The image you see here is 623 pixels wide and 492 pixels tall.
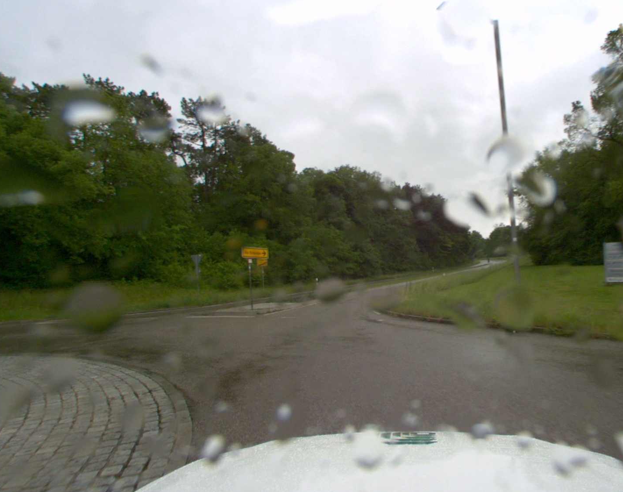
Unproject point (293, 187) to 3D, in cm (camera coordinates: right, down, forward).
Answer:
(-147, -633, 4907)

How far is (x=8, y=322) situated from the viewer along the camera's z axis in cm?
2029

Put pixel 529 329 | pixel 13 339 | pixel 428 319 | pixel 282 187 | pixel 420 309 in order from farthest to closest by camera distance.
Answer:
pixel 282 187 > pixel 13 339 > pixel 420 309 > pixel 428 319 > pixel 529 329

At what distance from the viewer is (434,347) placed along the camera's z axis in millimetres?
8054

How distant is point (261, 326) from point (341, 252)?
126 ft

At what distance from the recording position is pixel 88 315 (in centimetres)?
2181

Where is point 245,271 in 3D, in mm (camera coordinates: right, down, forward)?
(-5324, 2284, 39363)

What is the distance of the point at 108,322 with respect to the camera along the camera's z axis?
1910cm

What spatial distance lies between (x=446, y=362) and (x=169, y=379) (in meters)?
4.50

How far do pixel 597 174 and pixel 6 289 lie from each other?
172ft

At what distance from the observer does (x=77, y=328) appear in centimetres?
1722

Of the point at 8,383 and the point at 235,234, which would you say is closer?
the point at 8,383

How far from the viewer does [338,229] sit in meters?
64.7

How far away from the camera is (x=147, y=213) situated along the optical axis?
112ft

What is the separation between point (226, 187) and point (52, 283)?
28434 millimetres

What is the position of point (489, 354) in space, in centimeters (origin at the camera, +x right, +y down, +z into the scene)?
(316, 189, 698)

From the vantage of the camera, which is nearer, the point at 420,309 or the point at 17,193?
the point at 420,309

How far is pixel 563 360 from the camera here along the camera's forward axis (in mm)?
6091

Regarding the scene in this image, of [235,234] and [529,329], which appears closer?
[529,329]

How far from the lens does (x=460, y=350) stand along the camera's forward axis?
298 inches

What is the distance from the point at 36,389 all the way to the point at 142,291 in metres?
24.1

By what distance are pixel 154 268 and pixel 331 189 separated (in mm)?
41129

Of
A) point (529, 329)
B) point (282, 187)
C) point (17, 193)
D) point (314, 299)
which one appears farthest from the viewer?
point (282, 187)
